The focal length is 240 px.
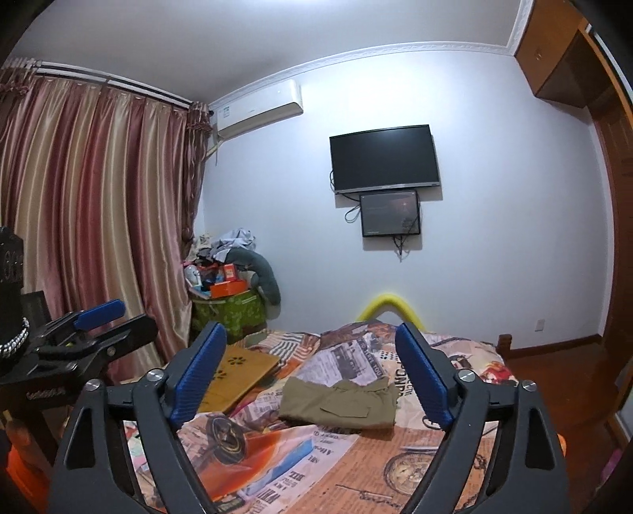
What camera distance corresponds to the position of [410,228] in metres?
1.48

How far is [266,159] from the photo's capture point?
1924 mm

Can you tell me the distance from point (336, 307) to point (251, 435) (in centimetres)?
141.8

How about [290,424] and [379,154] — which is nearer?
[290,424]

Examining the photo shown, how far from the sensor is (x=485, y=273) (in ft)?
4.47

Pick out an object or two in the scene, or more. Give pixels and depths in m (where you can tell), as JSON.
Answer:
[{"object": "curtain", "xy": [99, 221]}, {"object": "wooden lap board", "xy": [237, 374], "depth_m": 0.864}]

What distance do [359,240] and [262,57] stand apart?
171.5cm

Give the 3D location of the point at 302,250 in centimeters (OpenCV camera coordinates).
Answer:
(-5.0, -9.5, 188.1)

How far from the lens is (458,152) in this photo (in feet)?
4.36

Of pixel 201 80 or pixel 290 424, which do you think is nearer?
pixel 290 424

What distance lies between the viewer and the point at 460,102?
1239 millimetres

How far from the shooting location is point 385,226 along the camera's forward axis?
1540 millimetres

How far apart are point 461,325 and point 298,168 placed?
5.616 feet

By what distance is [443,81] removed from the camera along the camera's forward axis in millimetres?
1252

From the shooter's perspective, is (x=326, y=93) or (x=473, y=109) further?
(x=326, y=93)

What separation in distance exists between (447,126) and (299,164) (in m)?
1.18

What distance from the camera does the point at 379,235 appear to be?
1575mm

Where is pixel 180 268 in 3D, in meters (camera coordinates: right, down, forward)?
(-1.051, 0.048, 1.804)
